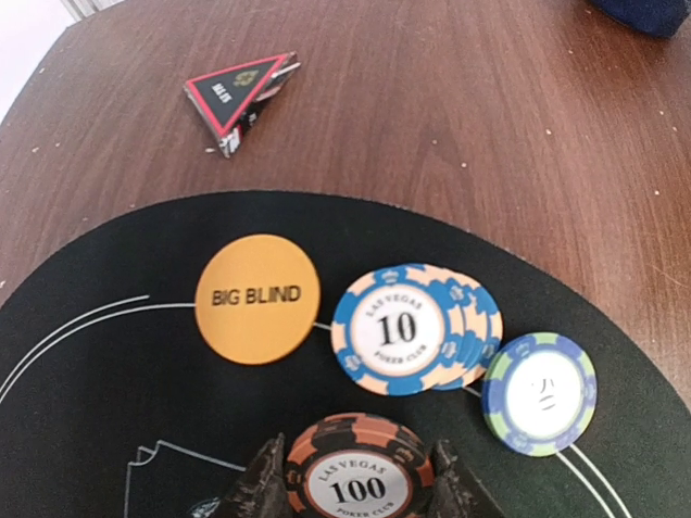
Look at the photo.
What distance separates pixel (x=567, y=389) from the camera? 96 mm
What depth does the camera see pixel (x=461, y=213) at? 135 mm
Need depth of pixel (x=163, y=502) from the camera. 108 mm
Find the distance between pixel (x=561, y=445) and the camera. 91 mm
Could you estimate how far pixel (x=310, y=207) is from the camera? 142 mm
How far does the camera sit from pixel (x=198, y=373)? 125 mm
Looking at this photo, what's the depth of pixel (x=553, y=402)? 96 mm
